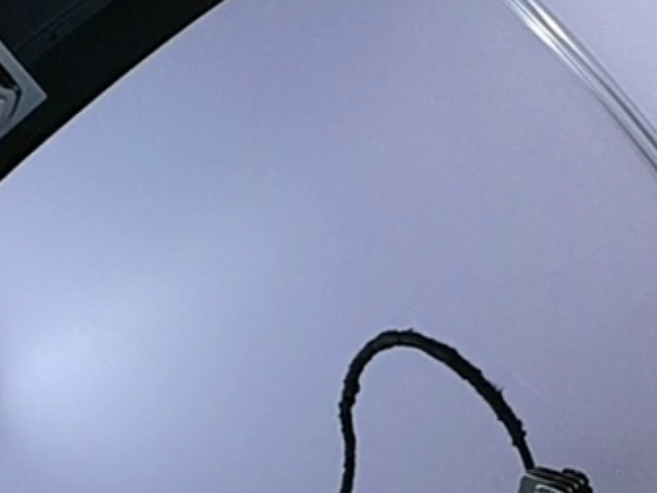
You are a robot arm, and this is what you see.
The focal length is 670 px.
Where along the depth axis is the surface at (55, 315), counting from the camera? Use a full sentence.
The distance from the camera to the surface at (55, 315) is 76.0 cm.
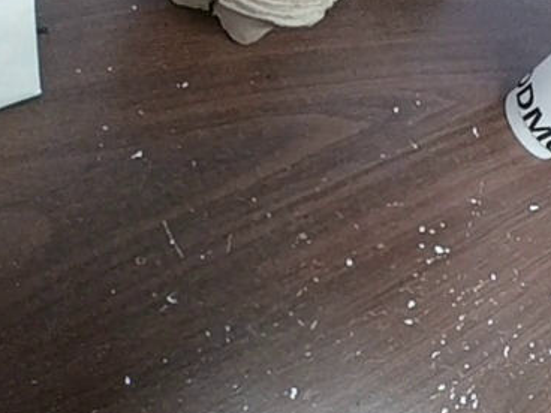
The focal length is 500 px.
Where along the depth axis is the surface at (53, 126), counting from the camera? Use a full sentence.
The distance from the camera to the surface at (53, 126) is 22.1 cm.
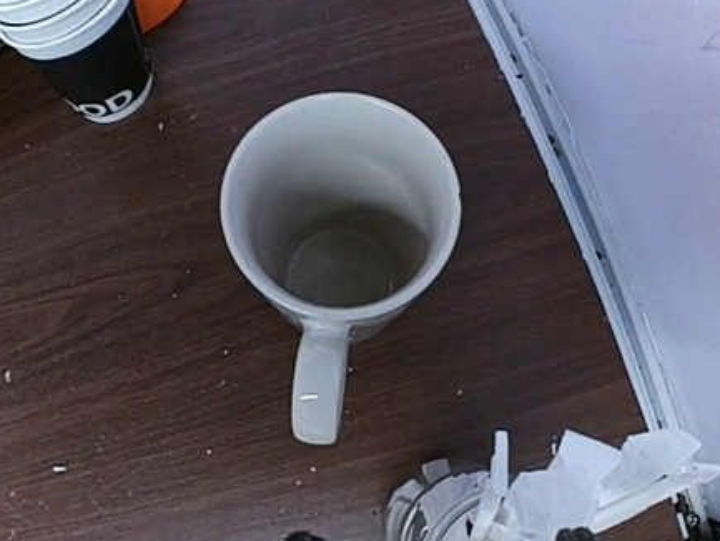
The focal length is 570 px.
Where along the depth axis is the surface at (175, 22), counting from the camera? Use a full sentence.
The distance from the camera to the surface at (175, 22) is 39.2 cm.
